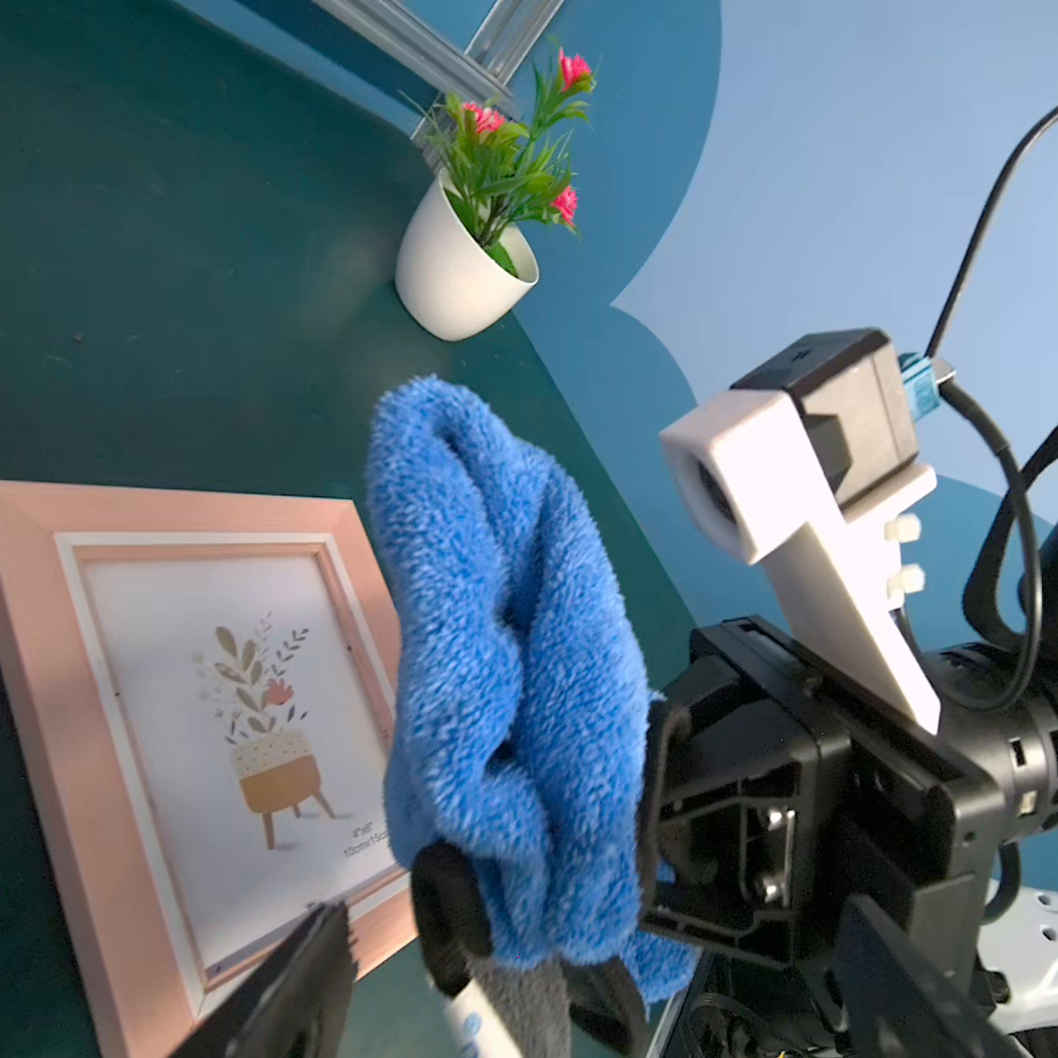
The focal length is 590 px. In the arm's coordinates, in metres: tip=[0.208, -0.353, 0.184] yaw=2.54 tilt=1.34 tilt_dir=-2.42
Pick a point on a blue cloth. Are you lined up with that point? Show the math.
Blue cloth: at (509, 659)
Where the gripper would land, going straight down: (461, 926)
Gap right in the picture ≈ -0.021 m, ignoring height (the point only appears right of the landing spot because of the viewpoint)
Gap up in the picture ≈ 0.031 m
Picture right, in the arm's axes = (cos(yaw), sin(yaw)) = (cos(2.54), sin(2.54)) = (-0.824, 0.566)
Picture up, in the arm's axes = (-sin(yaw), cos(yaw)) = (-0.566, -0.824)
Move = gap right × picture right + gap up × picture up = -0.021 × (-0.824, 0.566) + 0.031 × (-0.566, -0.824) = (0.000, -0.037) m
New position = tip + move = (0.208, -0.353) + (0.000, -0.037) = (0.208, -0.390) m
Distance to move = √(0.000² + (-0.037)²) = 0.037 m
Lined up (within 0.02 m)? 0.037 ≥ 0.02, so no
